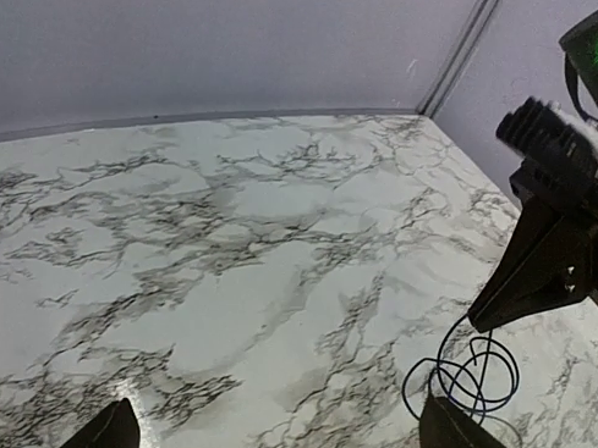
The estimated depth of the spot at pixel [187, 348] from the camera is 29.7 centimetres.
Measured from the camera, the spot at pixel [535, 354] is 41.6 centimetres away.
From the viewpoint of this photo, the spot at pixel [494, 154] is 70.8 centimetres away.
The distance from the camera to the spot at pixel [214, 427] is 26.2 centimetres.
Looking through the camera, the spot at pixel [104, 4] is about 34.8 centimetres away.
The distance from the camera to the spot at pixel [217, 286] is 34.6 centimetres.
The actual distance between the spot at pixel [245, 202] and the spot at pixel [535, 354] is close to 37.8 centimetres.
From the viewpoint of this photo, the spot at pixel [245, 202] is 42.5 centimetres away.
